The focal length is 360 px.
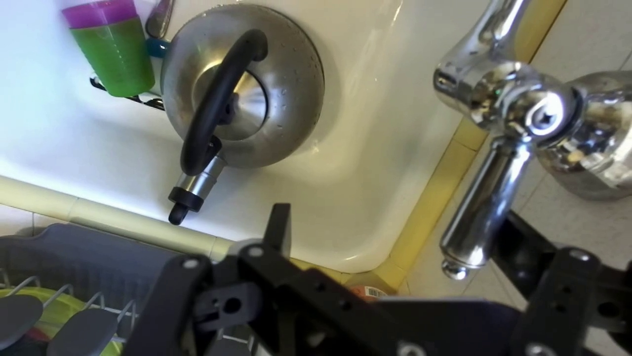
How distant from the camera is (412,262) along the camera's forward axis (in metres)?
0.396

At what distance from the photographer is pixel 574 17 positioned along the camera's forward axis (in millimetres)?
260

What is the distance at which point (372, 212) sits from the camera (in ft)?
1.428

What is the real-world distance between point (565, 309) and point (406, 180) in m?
0.304

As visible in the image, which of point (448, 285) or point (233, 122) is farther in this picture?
point (233, 122)

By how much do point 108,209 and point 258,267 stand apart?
35.6cm

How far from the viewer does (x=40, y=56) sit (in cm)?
43.7

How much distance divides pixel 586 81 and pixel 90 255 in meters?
0.430

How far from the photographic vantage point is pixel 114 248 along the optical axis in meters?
0.373

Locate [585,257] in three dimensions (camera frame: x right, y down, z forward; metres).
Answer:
(0.083, 0.024, 0.113)

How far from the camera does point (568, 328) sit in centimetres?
7.6

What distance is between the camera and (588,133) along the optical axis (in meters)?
0.180

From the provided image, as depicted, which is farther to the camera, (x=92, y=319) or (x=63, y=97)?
(x=63, y=97)

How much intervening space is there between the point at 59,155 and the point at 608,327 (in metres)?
0.500

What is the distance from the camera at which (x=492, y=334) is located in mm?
84

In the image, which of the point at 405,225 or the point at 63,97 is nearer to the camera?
the point at 405,225

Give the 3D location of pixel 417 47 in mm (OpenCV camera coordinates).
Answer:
(119, -159, 436)

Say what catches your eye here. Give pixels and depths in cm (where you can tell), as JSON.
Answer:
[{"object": "green cup", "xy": [119, 64], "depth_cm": 42.7}, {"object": "steel kettle", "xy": [242, 94]}]
